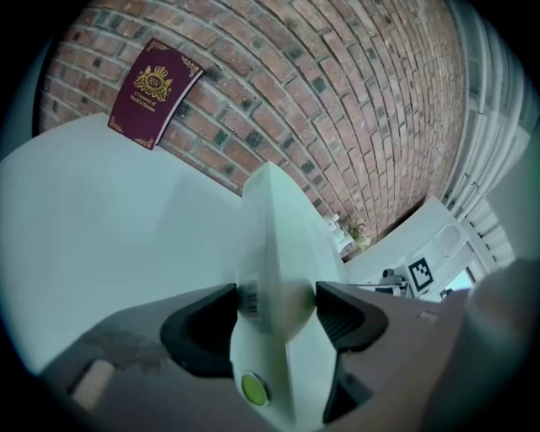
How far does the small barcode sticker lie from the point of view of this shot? Estimated at 0.08 m.
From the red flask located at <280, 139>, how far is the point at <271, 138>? There isn't a red flask in this view.
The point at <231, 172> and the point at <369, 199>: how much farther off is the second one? The point at <369, 199> is farther by 0.25 m.
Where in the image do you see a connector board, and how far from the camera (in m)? I don't see the connector board anywhere in the frame.
